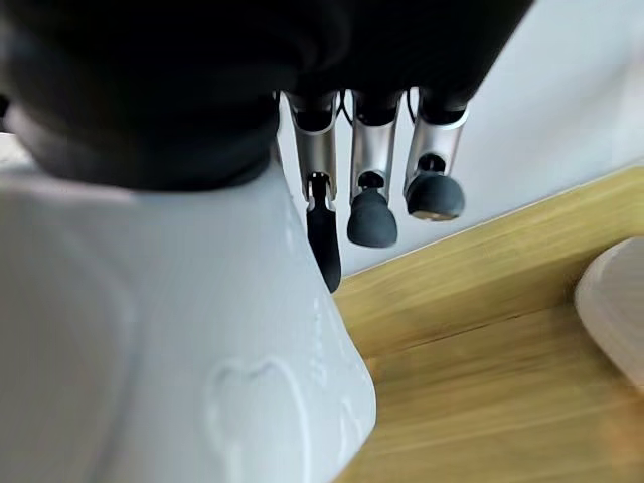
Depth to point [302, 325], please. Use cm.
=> The camera is 8.0 cm from point [302, 325].
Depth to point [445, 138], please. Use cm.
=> The camera is 11.7 cm from point [445, 138].
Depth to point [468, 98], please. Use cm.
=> The camera is 9.9 cm from point [468, 98].
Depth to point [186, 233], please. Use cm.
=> The camera is 6.1 cm from point [186, 233].
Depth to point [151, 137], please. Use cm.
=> The camera is 4.7 cm from point [151, 137].
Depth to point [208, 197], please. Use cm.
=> The camera is 6.3 cm from point [208, 197].
